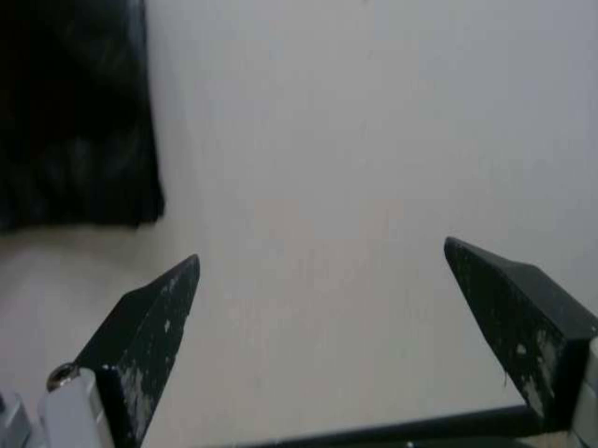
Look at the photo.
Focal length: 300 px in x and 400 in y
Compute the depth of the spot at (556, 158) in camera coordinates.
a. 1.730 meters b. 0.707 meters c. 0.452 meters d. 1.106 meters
c.
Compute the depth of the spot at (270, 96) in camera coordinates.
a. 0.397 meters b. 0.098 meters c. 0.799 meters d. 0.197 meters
a.
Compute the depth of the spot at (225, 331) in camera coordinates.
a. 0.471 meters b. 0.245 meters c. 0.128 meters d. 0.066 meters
a.
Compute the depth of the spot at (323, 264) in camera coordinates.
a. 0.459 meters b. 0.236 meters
a.
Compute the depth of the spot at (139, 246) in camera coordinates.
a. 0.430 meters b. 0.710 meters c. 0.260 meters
a.
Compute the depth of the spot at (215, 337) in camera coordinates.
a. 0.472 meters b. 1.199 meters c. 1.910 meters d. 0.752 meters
a.
